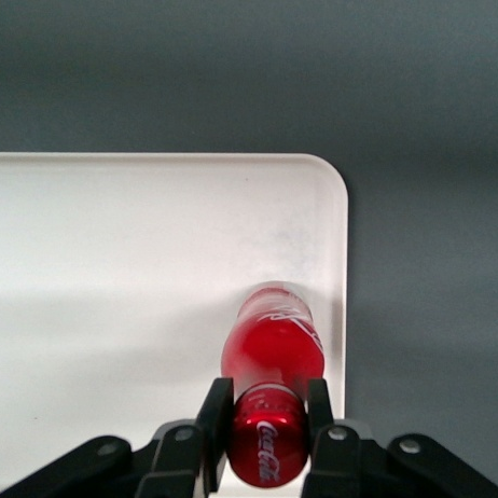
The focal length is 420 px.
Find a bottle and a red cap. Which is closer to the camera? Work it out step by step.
Bottle: at (272, 355), depth ≈ 17.7 cm
Red cap: at (267, 447), depth ≈ 12.8 cm
Depths: 12.8 < 17.7
Closer: red cap
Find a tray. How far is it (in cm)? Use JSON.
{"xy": [99, 272], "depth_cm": 31.7}
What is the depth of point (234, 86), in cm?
31.0
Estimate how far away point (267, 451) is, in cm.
12.8
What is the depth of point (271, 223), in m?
0.32
